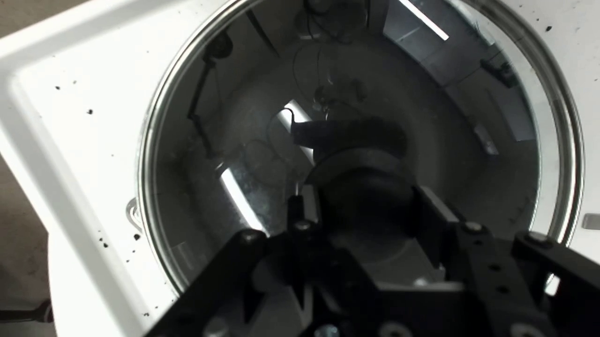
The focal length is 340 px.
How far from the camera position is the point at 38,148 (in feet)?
0.963

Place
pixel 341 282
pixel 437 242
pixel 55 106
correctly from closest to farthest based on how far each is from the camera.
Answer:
pixel 341 282 < pixel 437 242 < pixel 55 106

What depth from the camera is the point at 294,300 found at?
119 mm

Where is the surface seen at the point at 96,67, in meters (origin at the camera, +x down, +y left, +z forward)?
(-0.086, 0.171, 0.289)

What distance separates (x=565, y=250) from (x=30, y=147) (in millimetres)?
362

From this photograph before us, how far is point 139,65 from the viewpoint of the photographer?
0.953 feet

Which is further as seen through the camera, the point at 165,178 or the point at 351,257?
the point at 165,178

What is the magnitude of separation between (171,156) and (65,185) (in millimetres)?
147

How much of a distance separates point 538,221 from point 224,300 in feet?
0.667

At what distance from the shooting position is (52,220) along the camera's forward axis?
0.958ft

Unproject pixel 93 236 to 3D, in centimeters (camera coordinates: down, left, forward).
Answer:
(6.1, 18.9, 31.4)

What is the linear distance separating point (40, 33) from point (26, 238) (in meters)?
1.160

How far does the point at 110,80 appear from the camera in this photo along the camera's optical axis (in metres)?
0.291

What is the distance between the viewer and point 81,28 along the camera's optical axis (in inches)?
10.91

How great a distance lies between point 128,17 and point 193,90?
12.1cm

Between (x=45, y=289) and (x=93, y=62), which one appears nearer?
(x=93, y=62)

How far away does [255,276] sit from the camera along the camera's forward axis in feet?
0.348

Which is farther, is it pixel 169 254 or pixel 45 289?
pixel 45 289

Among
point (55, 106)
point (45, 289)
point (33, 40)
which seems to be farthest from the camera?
point (45, 289)

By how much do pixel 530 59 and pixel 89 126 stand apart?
13.07 inches

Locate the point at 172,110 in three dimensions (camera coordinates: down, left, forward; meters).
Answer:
(-0.037, 0.080, 0.215)

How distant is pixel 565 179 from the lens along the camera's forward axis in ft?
0.660

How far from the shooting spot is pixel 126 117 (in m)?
0.297
